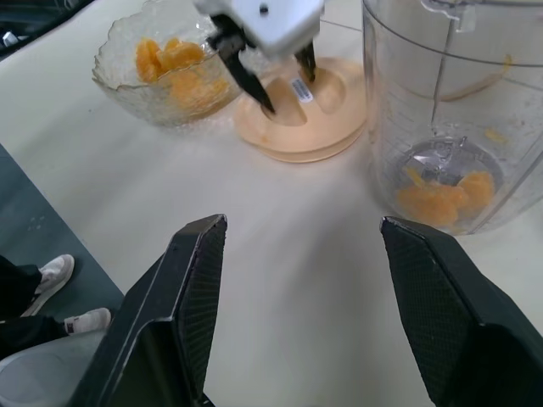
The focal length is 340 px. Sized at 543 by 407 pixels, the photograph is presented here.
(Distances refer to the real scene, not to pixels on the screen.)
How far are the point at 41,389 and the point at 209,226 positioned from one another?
0.35m

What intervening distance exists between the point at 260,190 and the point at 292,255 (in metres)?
0.07

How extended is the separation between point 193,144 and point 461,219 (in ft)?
0.78

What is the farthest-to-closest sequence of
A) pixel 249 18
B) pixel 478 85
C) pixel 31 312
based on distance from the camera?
pixel 31 312 > pixel 249 18 > pixel 478 85

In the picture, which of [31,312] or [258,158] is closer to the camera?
[258,158]

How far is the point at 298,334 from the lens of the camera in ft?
0.69

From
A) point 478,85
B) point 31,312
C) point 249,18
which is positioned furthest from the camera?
point 31,312

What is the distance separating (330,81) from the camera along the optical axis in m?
0.30

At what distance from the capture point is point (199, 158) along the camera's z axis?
12.55 inches

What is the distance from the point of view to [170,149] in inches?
13.11

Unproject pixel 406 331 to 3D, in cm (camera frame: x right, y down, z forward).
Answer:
(3.5, 3.2, 8.3)

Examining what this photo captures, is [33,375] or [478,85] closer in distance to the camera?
[478,85]

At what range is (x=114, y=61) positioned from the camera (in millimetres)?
362

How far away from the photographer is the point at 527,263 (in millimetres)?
208

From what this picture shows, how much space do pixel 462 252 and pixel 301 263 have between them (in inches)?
6.81

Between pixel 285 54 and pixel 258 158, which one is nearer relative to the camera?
pixel 285 54

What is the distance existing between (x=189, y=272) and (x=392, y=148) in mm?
158

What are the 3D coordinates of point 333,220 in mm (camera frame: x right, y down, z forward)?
(50, 13, 252)

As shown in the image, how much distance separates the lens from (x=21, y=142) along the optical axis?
40.3 cm

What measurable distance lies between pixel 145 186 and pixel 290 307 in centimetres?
18.1

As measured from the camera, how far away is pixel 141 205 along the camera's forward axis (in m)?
0.30

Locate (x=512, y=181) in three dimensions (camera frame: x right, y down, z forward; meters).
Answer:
(0.116, -0.010, 0.158)

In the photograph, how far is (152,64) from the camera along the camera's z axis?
0.36 metres
